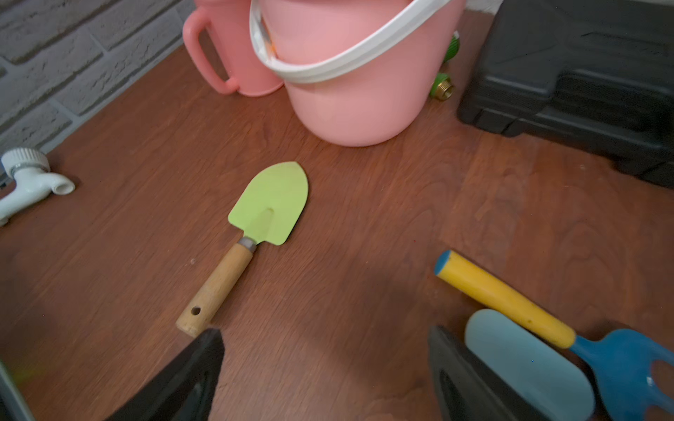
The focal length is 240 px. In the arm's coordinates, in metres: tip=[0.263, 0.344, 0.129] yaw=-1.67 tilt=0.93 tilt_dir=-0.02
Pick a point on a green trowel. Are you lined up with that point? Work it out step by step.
Green trowel: at (265, 212)
Going straight down, the gripper lands at: (344, 339)
Offset right in the picture ≈ -0.086 m
Offset up in the picture ≈ 0.117 m
Picture right, in the arm's axes = (cos(yaw), sin(yaw)) = (cos(-1.67), sin(-1.67)) = (-0.099, -0.995)
Picture up, in the arm's axes = (-sin(yaw), cos(yaw)) = (0.995, -0.099)
Move = offset right × picture right + offset up × picture up = -0.086 × (-0.099, -0.995) + 0.117 × (0.995, -0.099) = (0.125, 0.074) m
New position = tip + move = (0.263, 0.344) + (0.125, 0.074) = (0.388, 0.418) m
Distance to move = √(0.125² + 0.074²) = 0.145 m
Lined up (within 0.02 m)? 0.145 ≥ 0.02, so no
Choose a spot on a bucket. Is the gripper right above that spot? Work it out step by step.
Bucket: at (363, 50)
Going straight down, the gripper lands at: (344, 339)
Offset right in the picture ≈ 0.023 m
Offset up in the picture ≈ 0.163 m
Picture right, in the arm's axes = (cos(yaw), sin(yaw)) = (cos(-1.67), sin(-1.67)) = (-0.099, -0.995)
Picture up, in the arm's axes = (-sin(yaw), cos(yaw)) = (0.995, -0.099)
Move = offset right × picture right + offset up × picture up = 0.023 × (-0.099, -0.995) + 0.163 × (0.995, -0.099) = (0.160, -0.039) m
New position = tip + move = (0.263, 0.344) + (0.160, -0.039) = (0.423, 0.305) m
Distance to move = √(0.160² + (-0.039)²) = 0.165 m
Lined up (within 0.02 m)? 0.165 ≥ 0.02, so no
